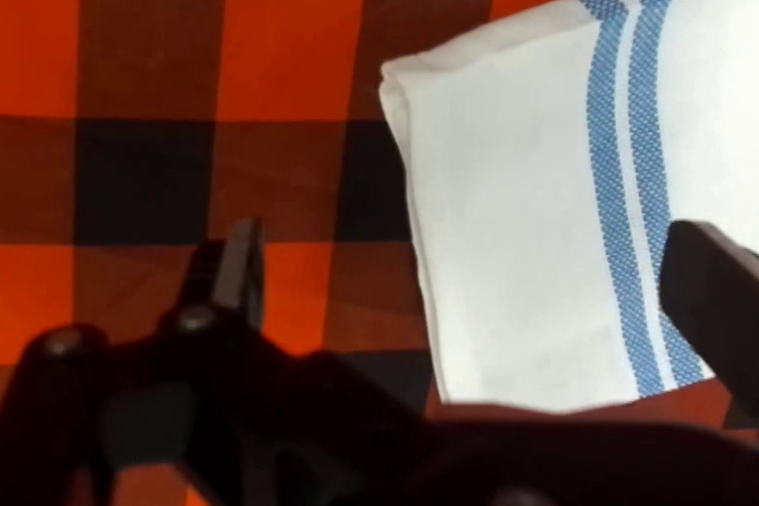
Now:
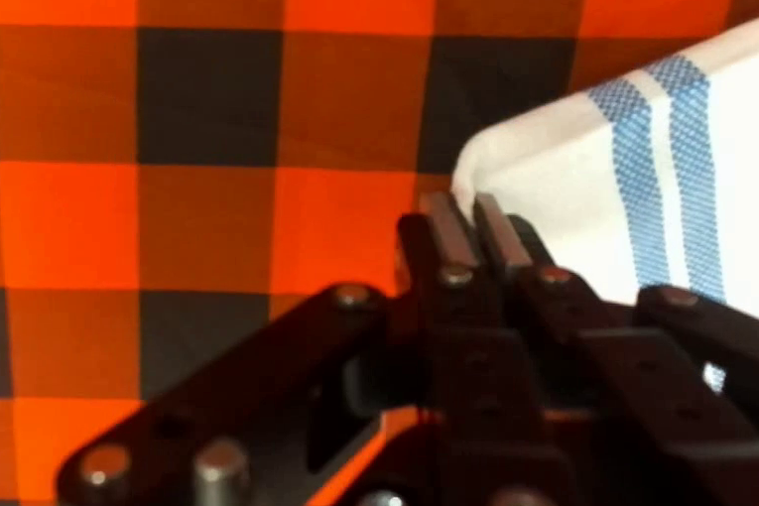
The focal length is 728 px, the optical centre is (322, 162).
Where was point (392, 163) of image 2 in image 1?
[49, 236]
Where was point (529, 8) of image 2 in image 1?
[168, 94]
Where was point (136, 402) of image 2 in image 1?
out of view
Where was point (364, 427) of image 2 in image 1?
on the gripper
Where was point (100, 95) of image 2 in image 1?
out of view
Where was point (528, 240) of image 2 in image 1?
moved
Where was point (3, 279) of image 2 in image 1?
out of view
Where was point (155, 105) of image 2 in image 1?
out of view
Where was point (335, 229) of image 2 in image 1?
out of view
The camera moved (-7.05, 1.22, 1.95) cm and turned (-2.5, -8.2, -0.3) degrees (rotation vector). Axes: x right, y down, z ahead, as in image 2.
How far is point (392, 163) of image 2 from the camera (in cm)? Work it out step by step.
In image 1: (49, 236)
Lens distortion: small
Corrected for the turn = (49, 236) rotated by (2.5, 8.2, 0.3) degrees = (163, 200)
Parallax in x = 163 - 392 = -229 px
Pixels from centre = 163 - 322 = -159 px
Depth = (focal length * move right - pixels from centre * move ahead) / parallax = (728 * (-7.05) - (-159) * 1.95) / (-229) = (-5132.4 - (-310.05)) / (-229) = -4822.35 / (-229) = 21.1 cm
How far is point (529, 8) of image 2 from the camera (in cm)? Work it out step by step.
In image 1: (168, 94)
Lens distortion: small
Corrected for the turn = (168, 94) rotated by (2.5, 8.2, 0.3) degrees = (274, 63)
Parallax in x = 274 - 529 = -255 px
Pixels from centre = 274 - 322 = -48 px
Depth = (focal length * move right - pixels from centre * move ahead) / parallax = (728 * (-7.05) - (-48) * 1.95) / (-255) = (-5132.4 - (-93.6)) / (-255) = -5038.8 / (-255) = 19.8 cm
